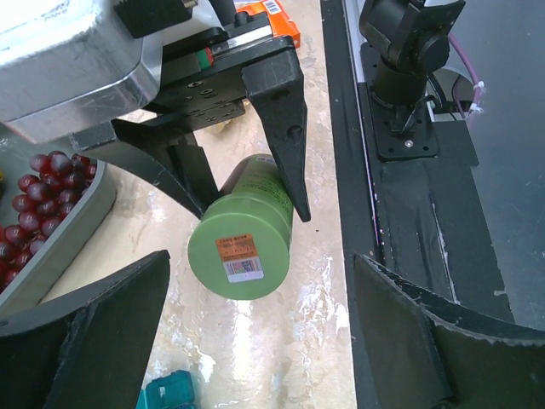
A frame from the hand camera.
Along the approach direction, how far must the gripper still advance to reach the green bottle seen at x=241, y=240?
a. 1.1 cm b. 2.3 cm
a.
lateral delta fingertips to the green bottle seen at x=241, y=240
Left by 0.9 cm
